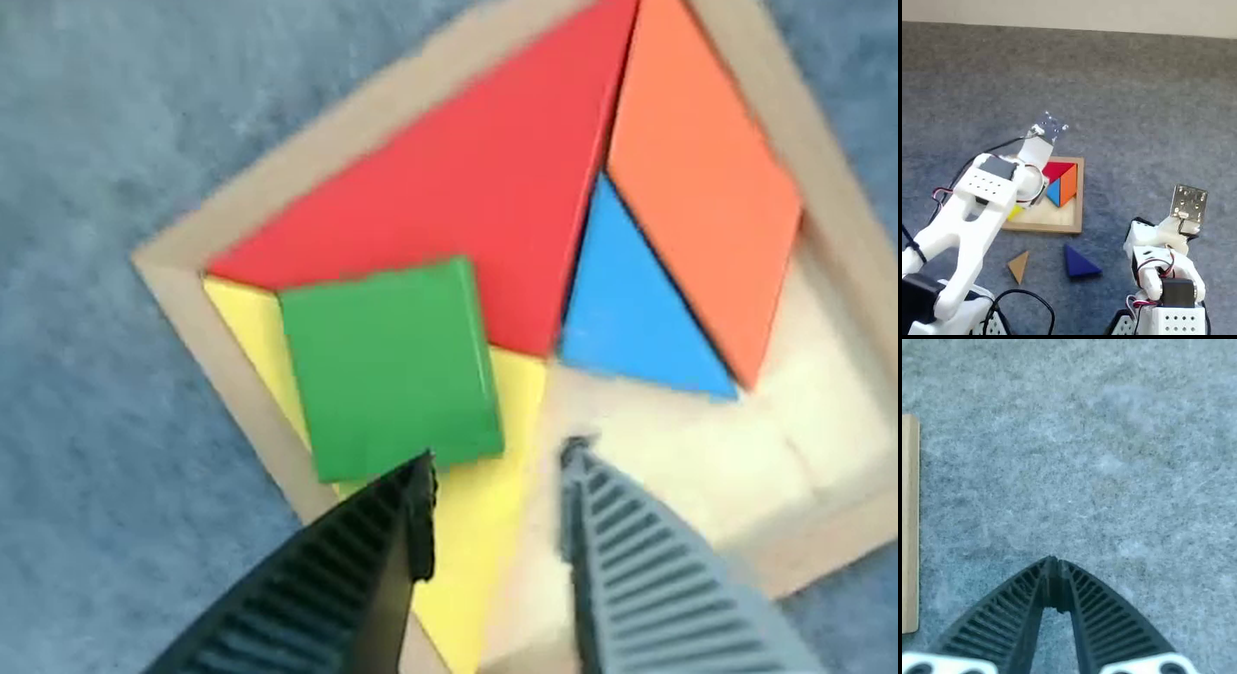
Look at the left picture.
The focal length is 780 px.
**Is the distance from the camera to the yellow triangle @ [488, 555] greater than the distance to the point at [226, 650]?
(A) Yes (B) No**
A

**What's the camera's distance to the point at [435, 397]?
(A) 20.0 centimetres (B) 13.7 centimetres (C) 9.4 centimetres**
B

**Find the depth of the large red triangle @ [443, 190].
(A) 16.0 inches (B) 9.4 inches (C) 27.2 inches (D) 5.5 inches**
D

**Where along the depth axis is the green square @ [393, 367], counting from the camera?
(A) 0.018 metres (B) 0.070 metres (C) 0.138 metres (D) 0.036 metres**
C

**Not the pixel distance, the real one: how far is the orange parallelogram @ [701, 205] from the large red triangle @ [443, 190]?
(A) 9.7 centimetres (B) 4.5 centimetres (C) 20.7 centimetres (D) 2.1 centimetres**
B

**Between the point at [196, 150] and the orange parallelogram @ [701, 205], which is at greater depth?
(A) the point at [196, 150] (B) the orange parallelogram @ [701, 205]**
A

